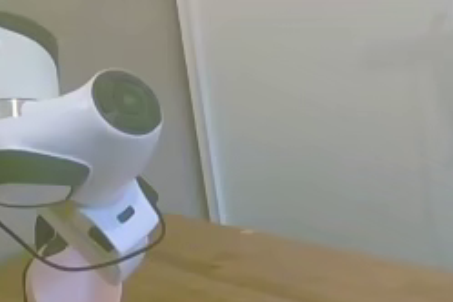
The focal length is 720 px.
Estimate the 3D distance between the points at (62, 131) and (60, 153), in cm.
2.0
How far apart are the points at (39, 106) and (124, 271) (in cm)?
22.8
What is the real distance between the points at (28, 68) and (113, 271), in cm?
24.5
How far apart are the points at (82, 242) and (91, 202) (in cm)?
10.0
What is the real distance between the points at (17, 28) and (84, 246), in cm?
25.6
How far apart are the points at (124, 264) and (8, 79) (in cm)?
23.8
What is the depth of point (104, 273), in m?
0.786
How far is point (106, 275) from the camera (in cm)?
78.5
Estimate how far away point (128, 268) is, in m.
0.761
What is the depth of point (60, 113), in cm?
61.2
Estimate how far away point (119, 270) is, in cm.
75.1
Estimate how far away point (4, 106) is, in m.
0.611
